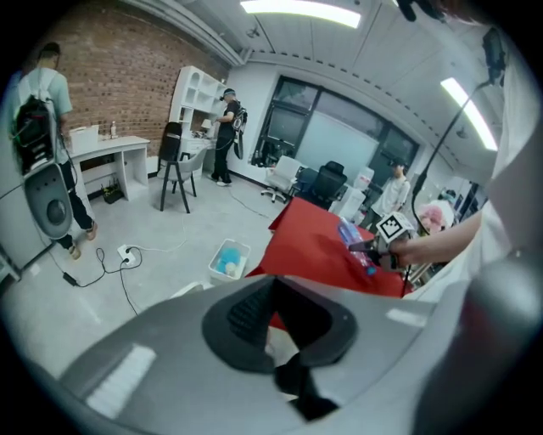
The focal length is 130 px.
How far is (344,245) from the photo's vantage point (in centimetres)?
50.4

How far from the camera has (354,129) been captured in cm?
226.8

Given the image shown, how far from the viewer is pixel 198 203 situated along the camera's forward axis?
65.36 inches

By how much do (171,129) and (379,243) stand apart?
105.14 inches

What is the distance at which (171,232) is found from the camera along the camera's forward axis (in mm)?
1112

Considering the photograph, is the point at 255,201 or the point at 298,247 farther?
the point at 255,201

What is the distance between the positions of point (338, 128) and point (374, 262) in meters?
3.076

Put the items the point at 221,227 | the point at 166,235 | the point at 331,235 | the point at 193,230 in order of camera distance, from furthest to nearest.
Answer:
the point at 221,227 > the point at 193,230 > the point at 166,235 > the point at 331,235

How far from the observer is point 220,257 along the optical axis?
1050mm

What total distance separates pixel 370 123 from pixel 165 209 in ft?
13.420

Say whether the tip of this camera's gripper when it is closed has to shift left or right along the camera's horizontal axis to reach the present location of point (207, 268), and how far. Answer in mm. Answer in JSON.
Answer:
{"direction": "left", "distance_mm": 571}

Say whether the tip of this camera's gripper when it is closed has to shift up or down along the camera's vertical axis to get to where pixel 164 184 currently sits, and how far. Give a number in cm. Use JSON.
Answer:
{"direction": "up", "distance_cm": 35.2}

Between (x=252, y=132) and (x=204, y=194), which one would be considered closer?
(x=204, y=194)

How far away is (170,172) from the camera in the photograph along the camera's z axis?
116.0 centimetres

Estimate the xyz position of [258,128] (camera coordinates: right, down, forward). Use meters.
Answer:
(-0.326, -1.876, 2.556)

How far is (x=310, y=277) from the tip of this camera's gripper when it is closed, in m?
0.253

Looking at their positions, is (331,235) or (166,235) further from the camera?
(166,235)

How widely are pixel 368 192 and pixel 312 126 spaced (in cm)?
205.5

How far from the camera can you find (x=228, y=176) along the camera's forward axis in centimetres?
235.5

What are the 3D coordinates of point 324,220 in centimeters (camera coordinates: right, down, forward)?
(27.6, 4.1, 65.9)

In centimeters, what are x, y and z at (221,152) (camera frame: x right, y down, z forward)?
(-89.8, -106.0, 204.8)

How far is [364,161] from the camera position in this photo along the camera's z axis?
2.474 meters

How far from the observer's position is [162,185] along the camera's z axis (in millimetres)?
1662

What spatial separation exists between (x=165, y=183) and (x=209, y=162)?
1768 mm

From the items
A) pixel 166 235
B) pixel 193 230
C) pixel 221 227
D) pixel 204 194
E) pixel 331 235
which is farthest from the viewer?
pixel 204 194

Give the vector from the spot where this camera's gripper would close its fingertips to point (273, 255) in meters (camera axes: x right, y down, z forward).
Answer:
(-0.006, 0.064, 0.233)

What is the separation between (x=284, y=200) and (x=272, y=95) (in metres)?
2.432
